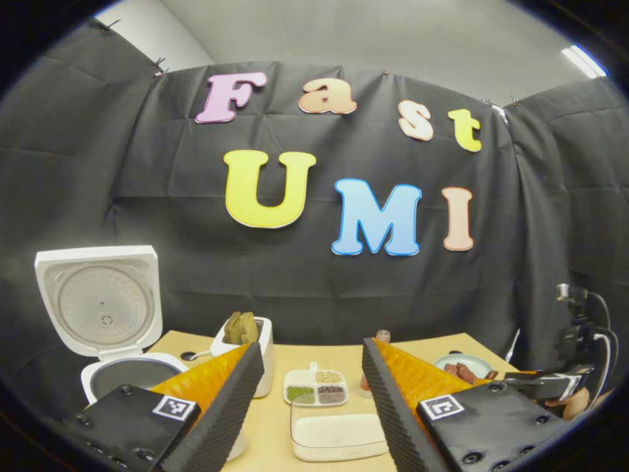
**Question:** Camera distance of the surface at x=156, y=323?
A: 42.0 centimeters
B: 89.0 centimeters
C: 188.4 centimeters
D: 19.8 centimeters
**Answer:** A

**Question:** Camera distance of the surface at x=307, y=105?
A: 183.6 centimeters
B: 49.8 centimeters
C: 95.6 centimeters
**Answer:** C

**Question:** Camera distance of the surface at x=462, y=388?
A: 12.0 centimeters
B: 2.4 centimeters
C: 7.0 centimeters
D: 4.1 centimeters
**Answer:** C

**Question:** Camera distance of the surface at x=487, y=110?
A: 93.7 centimeters
B: 49.2 centimeters
**Answer:** A

**Question:** Camera distance of the surface at x=316, y=105?
A: 44.0 centimeters
B: 95.7 centimeters
**Answer:** B

**Question:** Camera distance of the surface at x=258, y=393?
A: 29.2 centimeters
B: 81.6 centimeters
C: 136.3 centimeters
D: 48.8 centimeters
**Answer:** D

**Question:** Estimate the camera's range to the surface at x=165, y=375.
A: 18.7 centimeters
B: 26.2 centimeters
C: 36.7 centimeters
D: 13.3 centimeters
**Answer:** C

